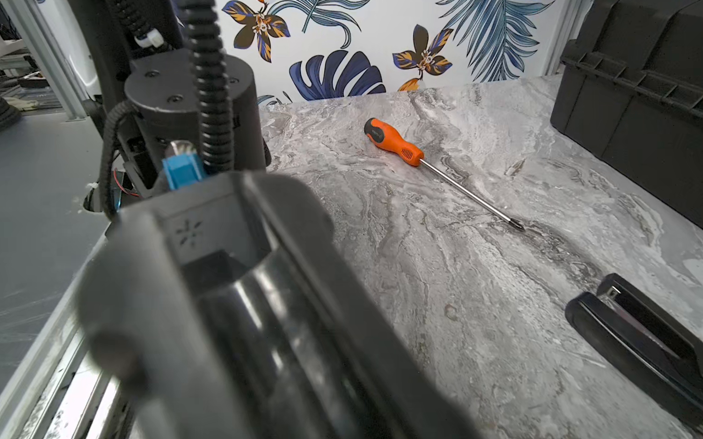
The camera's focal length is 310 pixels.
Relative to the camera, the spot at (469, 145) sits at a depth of 18.7 inches.
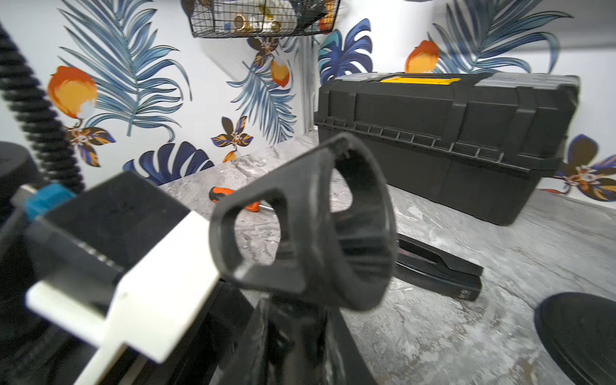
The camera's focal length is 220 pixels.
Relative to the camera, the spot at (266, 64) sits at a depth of 27.0 inches.
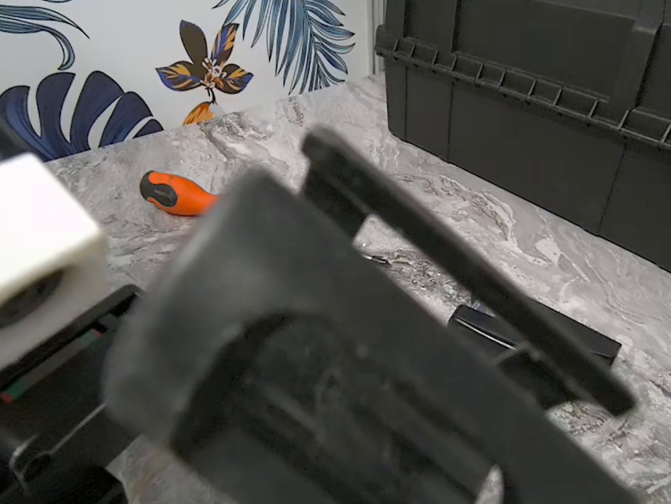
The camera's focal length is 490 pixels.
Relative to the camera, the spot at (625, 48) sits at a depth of 13.7 inches.
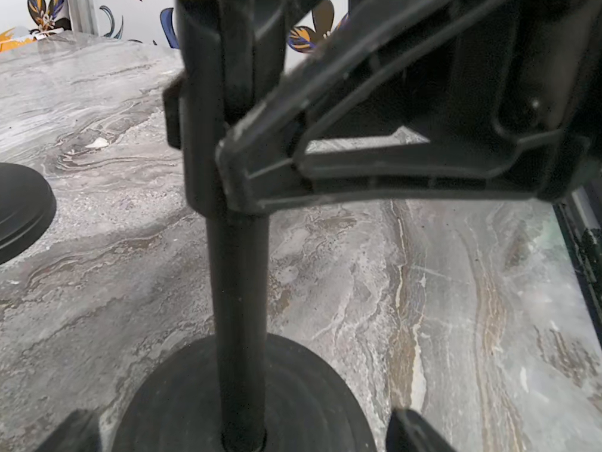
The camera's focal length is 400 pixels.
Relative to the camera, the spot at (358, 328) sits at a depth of 9.4 inches.
